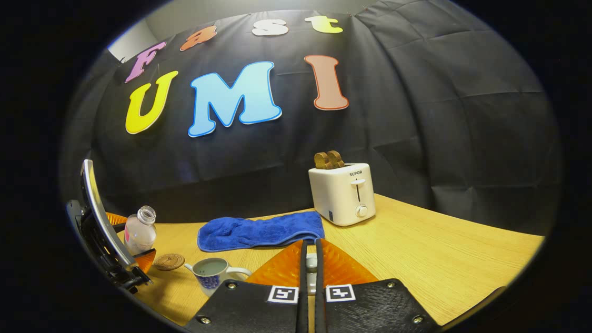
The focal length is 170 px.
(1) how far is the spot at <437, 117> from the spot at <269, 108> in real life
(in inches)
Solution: 25.0 inches
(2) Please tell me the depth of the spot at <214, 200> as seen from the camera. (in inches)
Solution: 22.6 inches
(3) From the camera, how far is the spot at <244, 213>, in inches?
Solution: 23.4 inches
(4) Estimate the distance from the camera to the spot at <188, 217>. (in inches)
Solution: 22.0 inches
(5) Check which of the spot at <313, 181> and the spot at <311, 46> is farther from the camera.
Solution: the spot at <311, 46>
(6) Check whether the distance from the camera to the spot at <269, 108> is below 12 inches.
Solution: no
